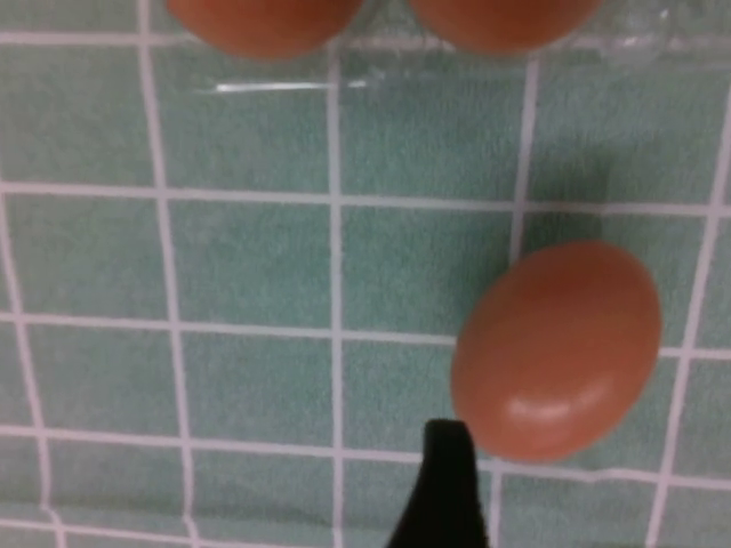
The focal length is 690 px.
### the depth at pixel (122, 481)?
26.2 cm

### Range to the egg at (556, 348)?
16.9 cm

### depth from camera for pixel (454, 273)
21.3 cm

